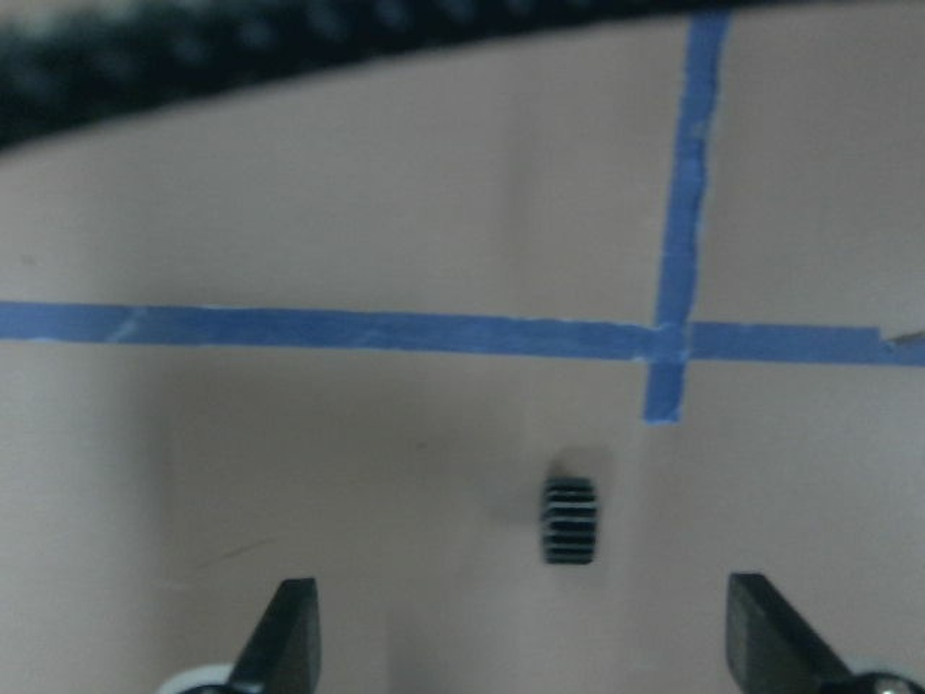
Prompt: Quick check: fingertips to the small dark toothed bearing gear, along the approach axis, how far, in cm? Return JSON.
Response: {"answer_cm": 1.5}

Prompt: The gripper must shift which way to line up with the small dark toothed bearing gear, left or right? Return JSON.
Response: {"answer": "right"}

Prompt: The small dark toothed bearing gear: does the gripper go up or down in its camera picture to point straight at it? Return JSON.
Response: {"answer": "up"}

